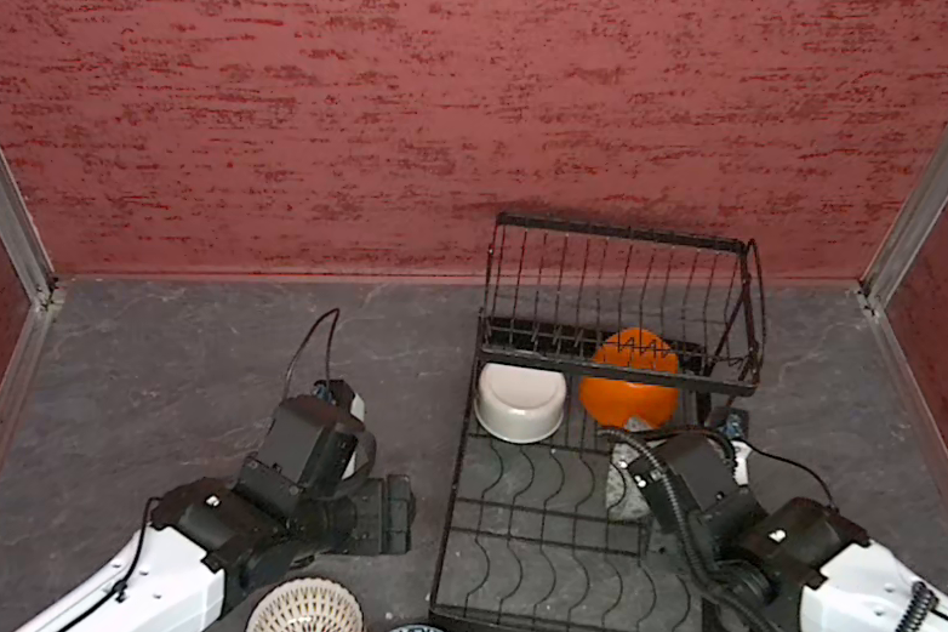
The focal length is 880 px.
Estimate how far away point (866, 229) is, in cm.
120.8
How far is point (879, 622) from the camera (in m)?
0.53
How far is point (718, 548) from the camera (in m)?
0.62
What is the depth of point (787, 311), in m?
1.22
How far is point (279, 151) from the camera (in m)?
1.10
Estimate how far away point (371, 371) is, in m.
1.14
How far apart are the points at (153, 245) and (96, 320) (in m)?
0.13
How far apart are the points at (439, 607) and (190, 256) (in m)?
0.63
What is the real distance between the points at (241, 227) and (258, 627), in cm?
57.0
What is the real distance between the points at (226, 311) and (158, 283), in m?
0.12
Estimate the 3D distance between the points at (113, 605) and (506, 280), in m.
0.57
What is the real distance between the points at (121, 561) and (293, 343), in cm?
66.5
